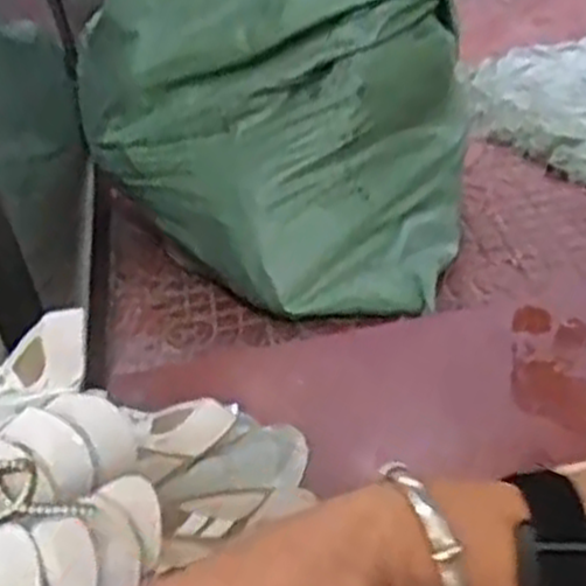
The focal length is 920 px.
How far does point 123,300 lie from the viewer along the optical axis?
63.02 inches

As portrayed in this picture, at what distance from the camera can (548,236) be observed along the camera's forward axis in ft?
5.328

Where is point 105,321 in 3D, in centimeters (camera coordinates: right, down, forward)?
(-30.0, 4.8, 151.6)

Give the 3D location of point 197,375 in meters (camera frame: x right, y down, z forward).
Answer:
(-0.134, 0.117, 1.312)

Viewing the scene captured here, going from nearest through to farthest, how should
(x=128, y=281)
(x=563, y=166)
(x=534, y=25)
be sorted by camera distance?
(x=128, y=281) → (x=563, y=166) → (x=534, y=25)

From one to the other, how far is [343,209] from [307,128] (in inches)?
5.37

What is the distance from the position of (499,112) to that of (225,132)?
73.7cm

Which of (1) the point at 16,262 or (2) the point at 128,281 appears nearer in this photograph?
(1) the point at 16,262

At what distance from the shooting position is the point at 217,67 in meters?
1.510

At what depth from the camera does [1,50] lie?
1601 millimetres

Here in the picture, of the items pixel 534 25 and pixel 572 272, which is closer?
pixel 572 272

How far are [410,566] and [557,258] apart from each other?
131.2cm

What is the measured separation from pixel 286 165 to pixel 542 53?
1104mm

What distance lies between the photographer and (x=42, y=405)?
0.803 m

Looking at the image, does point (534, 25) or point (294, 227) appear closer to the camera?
point (294, 227)

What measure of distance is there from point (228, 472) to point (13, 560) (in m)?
0.301

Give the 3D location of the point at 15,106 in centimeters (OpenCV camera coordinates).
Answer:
(-45.4, -30.2, 160.6)

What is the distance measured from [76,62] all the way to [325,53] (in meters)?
0.524

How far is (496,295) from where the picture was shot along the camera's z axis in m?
1.484

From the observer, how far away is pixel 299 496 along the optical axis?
0.897 meters

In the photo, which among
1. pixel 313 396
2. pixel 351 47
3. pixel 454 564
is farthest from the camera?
pixel 351 47

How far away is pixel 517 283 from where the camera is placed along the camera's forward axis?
58.80 inches

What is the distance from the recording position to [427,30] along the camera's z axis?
1500mm
